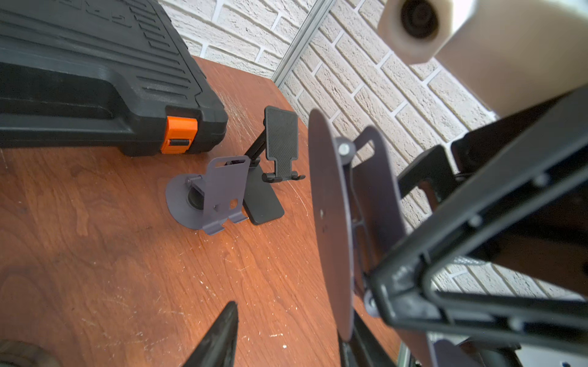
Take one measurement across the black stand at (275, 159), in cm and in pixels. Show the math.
Real size ≈ 16.2 cm
Edge pixels: (273, 220), (277, 108)
Size in the image = √((277 − 273)² + (220 − 108)²) = 112 px
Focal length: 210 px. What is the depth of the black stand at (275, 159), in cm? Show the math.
Distance from the camera = focal length × real size / size in the image = 210 × 16.2 / 112 = 30.4 cm
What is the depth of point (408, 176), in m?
0.14
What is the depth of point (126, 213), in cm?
22.2
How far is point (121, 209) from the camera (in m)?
0.22
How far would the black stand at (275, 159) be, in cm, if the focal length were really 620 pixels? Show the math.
Distance from the camera = focal length × real size / size in the image = 620 × 16.2 / 112 = 89.7 cm
